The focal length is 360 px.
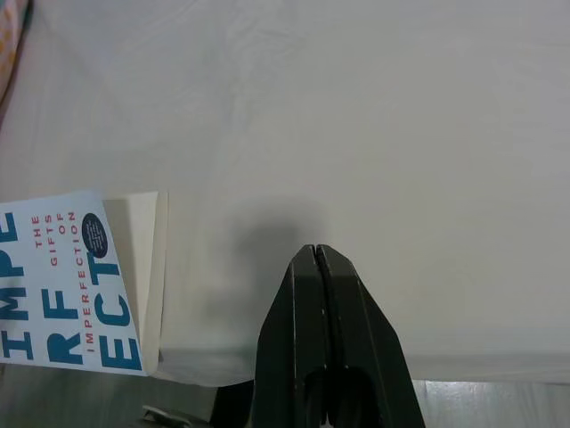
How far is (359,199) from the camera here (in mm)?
258

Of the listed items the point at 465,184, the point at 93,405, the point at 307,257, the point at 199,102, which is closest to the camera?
the point at 307,257

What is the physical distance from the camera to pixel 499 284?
8.84 inches

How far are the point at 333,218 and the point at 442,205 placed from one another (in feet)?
0.241

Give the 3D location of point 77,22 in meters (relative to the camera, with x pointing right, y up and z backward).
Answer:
(-0.238, 0.214, -0.409)

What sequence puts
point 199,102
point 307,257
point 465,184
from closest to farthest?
point 307,257 → point 465,184 → point 199,102

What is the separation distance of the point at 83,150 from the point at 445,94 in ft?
1.068

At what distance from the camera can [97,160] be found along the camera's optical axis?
33.7cm

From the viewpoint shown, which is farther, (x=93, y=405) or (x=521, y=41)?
(x=93, y=405)

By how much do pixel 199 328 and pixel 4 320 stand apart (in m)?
0.173

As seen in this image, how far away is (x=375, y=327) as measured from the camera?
73mm

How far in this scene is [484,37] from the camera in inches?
10.57

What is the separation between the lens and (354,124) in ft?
0.903

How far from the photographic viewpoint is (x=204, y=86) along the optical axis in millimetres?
325

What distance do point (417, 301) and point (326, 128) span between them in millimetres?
142

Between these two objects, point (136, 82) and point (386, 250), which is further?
point (136, 82)

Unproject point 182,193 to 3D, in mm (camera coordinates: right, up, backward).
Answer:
(-85, 14, -296)

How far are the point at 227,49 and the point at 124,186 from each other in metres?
0.155

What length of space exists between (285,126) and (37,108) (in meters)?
0.292

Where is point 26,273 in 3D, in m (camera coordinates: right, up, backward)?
(-0.206, -0.049, -0.285)

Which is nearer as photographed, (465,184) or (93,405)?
(465,184)

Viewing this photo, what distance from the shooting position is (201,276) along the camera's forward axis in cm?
27.1

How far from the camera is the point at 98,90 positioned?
0.366 m
